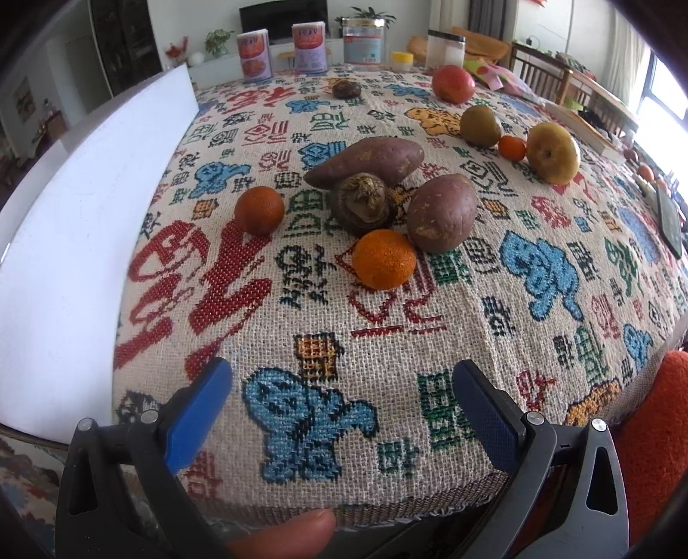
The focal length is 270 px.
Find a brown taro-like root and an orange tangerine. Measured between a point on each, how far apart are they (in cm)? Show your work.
Brown taro-like root: at (363, 202), depth ~ 14.4 cm
Orange tangerine: at (384, 259), depth ~ 12.6 cm
Offset in the image plane ~ 3.5 cm
Depth offset = 14.4 - 12.6 = 1.8 cm
Total distance = sqrt(offset in the image plane**2 + depth offset**2) = sqrt(3.5**2 + 1.8**2) = 3.9 cm
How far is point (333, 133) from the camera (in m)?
0.240
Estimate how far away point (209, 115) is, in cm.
31.4
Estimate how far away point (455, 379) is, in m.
0.103
